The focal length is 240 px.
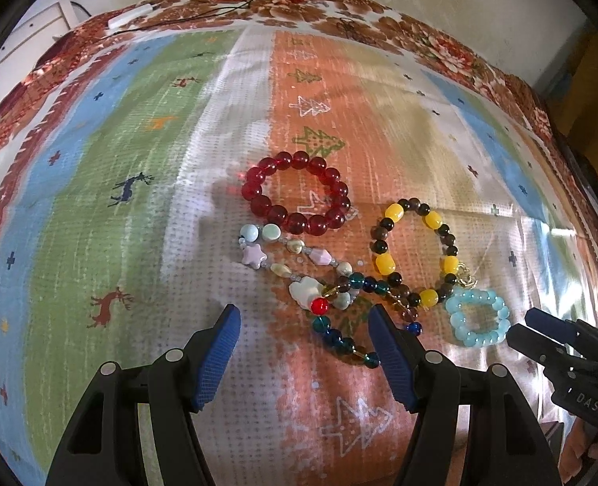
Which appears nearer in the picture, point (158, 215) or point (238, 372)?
point (238, 372)

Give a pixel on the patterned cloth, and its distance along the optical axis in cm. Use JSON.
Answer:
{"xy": [140, 145], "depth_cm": 15.9}

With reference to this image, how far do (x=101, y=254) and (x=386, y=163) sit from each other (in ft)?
0.76

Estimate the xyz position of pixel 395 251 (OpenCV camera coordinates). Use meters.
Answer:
(0.066, 0.006, 0.159)

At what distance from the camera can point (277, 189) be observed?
0.16 metres

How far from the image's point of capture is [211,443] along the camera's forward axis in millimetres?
84

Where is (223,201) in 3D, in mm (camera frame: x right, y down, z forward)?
(-49, -26, 150)

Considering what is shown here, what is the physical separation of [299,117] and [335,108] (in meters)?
0.05

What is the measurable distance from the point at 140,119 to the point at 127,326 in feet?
0.61

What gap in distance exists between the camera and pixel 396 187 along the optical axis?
0.18 metres

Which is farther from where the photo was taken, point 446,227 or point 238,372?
point 446,227

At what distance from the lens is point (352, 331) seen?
0.429 ft

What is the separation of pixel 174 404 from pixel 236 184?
137 millimetres

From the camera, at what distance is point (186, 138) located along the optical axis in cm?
17.0

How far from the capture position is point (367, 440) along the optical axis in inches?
3.91

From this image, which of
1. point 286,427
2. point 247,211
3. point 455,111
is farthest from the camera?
point 455,111

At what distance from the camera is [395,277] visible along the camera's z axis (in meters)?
0.15

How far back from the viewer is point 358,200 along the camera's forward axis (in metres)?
0.17
